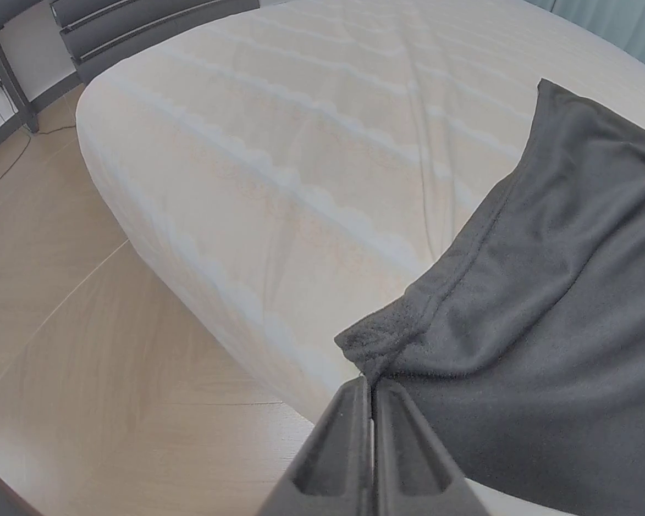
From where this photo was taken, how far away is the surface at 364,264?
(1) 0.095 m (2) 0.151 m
2
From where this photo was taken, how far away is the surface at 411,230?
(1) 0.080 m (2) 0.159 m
2
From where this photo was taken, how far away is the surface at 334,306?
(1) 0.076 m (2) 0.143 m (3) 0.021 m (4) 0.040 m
2
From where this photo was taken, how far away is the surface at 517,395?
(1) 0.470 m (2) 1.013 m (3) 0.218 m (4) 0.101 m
4
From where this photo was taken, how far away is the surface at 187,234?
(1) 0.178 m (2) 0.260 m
1
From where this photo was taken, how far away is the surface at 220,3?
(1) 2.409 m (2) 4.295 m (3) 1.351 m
3
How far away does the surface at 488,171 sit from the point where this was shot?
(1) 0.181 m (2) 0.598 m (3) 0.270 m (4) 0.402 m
1
